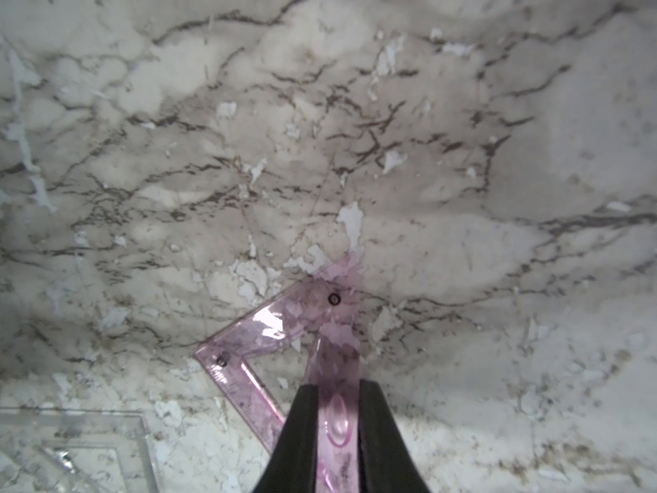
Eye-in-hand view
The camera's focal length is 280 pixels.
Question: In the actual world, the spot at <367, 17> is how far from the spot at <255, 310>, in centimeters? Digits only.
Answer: 8.7

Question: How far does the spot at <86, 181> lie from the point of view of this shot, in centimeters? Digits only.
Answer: 8.9

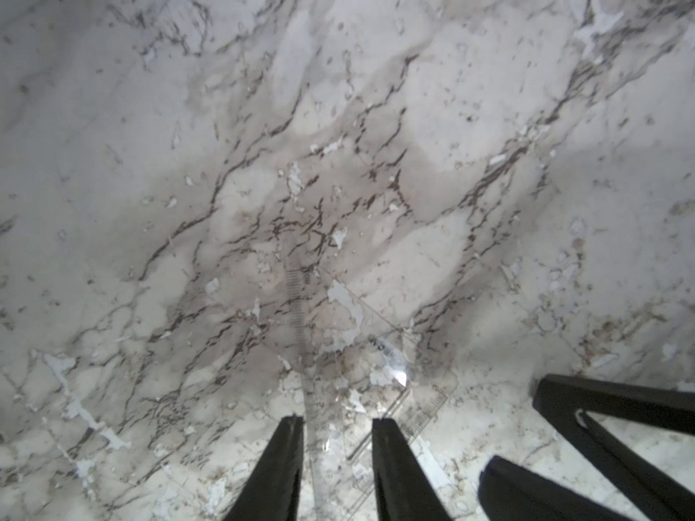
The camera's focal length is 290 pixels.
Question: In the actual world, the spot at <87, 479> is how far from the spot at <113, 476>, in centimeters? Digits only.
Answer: 1.0

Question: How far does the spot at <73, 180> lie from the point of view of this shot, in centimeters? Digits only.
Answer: 9.9

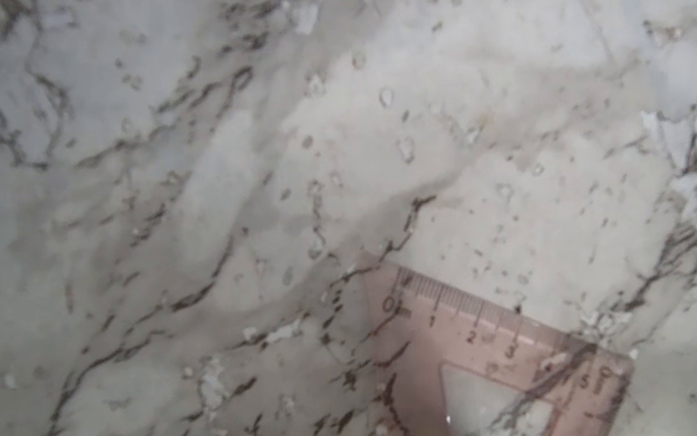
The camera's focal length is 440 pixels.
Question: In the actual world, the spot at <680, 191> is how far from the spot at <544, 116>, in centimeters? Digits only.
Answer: 3.8

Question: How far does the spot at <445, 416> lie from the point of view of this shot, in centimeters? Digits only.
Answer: 9.6

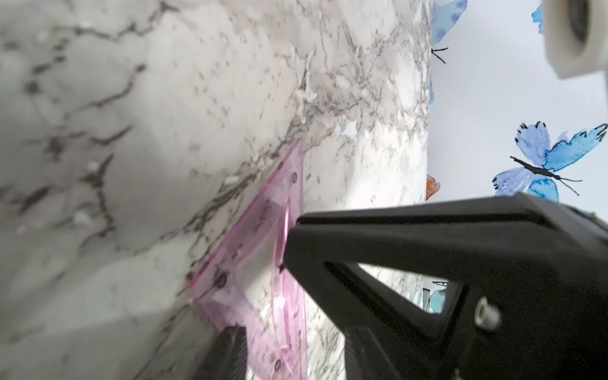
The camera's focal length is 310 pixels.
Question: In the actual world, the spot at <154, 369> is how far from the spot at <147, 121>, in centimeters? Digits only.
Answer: 5.7

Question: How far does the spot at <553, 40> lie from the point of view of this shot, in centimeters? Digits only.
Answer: 7.5

